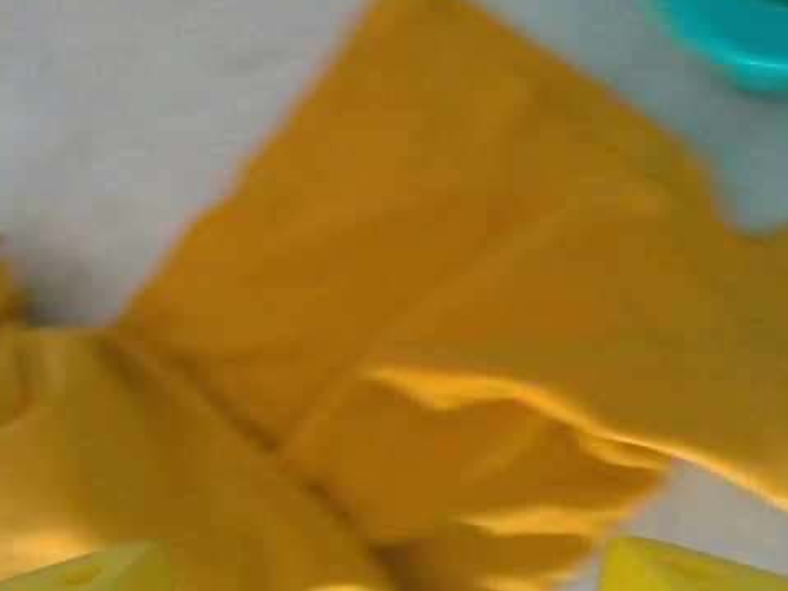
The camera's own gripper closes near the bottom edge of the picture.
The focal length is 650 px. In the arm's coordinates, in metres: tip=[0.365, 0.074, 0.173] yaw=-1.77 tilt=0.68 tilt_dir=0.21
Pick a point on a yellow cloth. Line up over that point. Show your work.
Yellow cloth: at (412, 367)
Going straight down, the gripper lands at: (514, 486)
Error right in the picture: about -0.034 m
Error up in the picture: about 0.044 m
Picture right, in the arm's axes = (cos(yaw), sin(yaw)) = (cos(-1.77), sin(-1.77)) = (-0.198, -0.980)
Picture up, in the arm's axes = (-sin(yaw), cos(yaw)) = (0.980, -0.198)
Move = error right * picture right + error up * picture up = -0.034 * (-0.198, -0.980) + 0.044 * (0.980, -0.198) = (0.050, 0.025) m
New position = tip + move = (0.365, 0.074) + (0.050, 0.025) = (0.415, 0.099) m
Length of the move = sqrt(0.050^2 + 0.025^2) = 0.056 m
Lined up to begin with (within 0.02 m)? 0.056 >= 0.02, so no
